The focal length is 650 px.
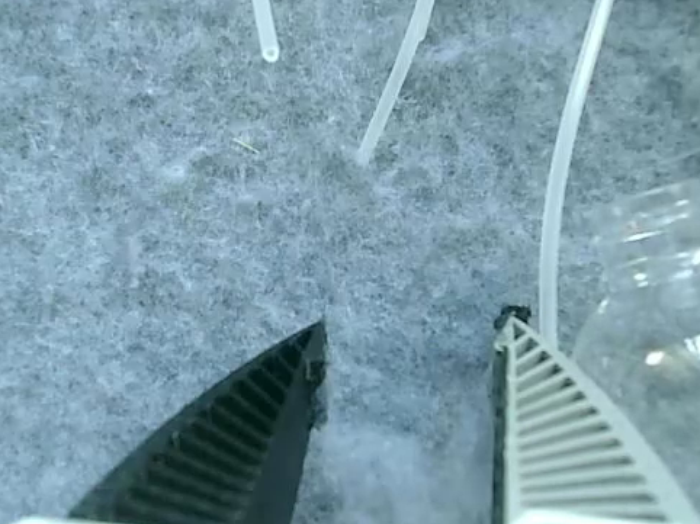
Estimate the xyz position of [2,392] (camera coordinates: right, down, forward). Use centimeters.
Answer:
(-7.9, 2.9, 14.9)

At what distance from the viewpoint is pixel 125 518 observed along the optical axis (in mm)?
83

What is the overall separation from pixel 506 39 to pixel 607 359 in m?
0.066

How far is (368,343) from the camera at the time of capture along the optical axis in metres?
0.138

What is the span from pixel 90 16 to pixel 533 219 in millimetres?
105

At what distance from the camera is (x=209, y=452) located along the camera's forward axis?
0.321 feet

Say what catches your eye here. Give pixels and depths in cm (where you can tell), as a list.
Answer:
- thin white dip tube [564,144]: 13.3 cm
- clear plastic bottle [696,376]

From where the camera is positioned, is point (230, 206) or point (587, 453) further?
point (230, 206)

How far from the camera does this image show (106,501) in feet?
0.281

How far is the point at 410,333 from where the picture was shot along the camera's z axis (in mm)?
137

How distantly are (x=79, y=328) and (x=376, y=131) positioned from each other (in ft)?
0.259

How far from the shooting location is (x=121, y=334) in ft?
0.477

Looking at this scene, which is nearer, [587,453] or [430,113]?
[587,453]

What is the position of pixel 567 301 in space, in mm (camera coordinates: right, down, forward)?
(44, 8, 133)

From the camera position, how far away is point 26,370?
14.8 centimetres

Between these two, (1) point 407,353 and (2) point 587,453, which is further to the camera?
(1) point 407,353

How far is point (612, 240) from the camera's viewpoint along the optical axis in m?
0.131

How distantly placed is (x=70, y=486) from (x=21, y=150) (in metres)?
0.076
